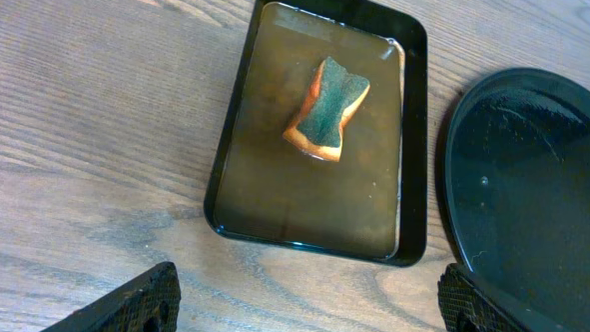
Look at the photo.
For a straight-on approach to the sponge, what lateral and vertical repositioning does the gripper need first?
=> 29mm right / 3mm up
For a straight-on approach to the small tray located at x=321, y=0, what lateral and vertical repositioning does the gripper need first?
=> 13mm right / 79mm up
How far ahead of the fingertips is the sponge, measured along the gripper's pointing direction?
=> 238mm
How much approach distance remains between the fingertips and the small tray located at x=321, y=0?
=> 316mm
